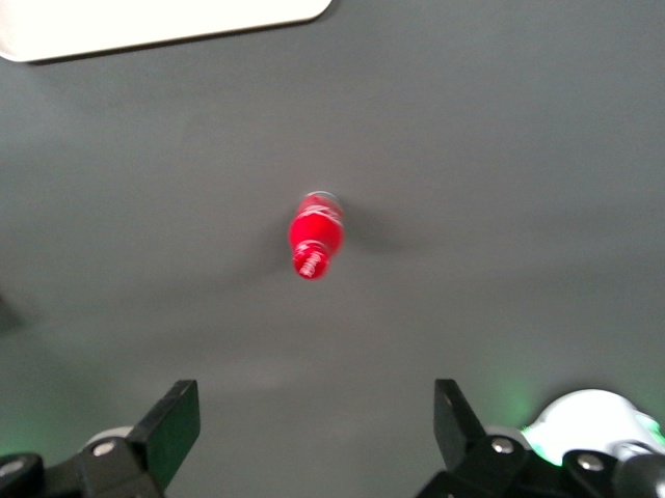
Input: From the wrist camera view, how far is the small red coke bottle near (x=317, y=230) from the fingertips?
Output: 230 millimeters
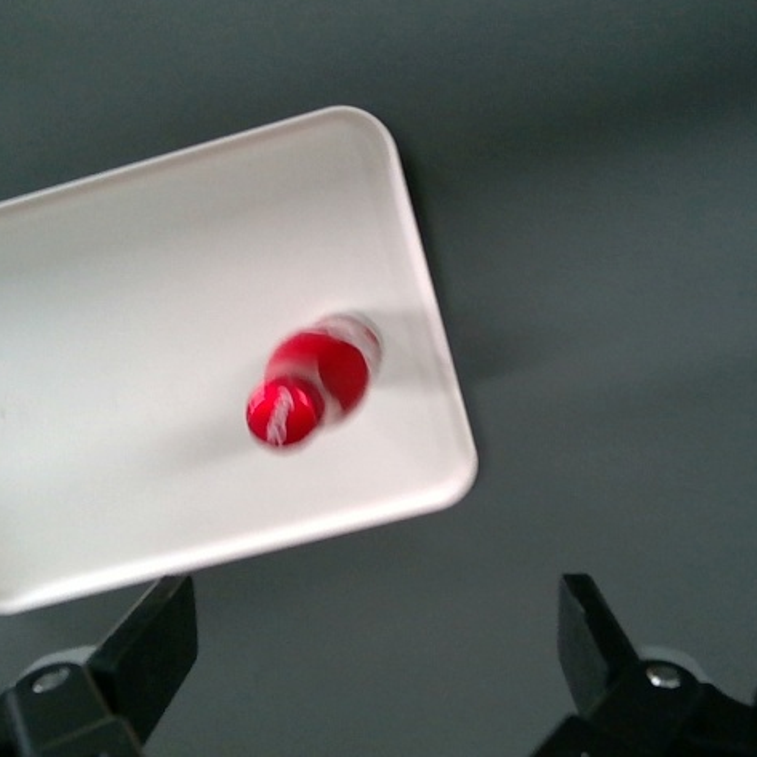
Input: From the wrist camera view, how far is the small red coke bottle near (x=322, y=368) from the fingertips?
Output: 170 millimeters
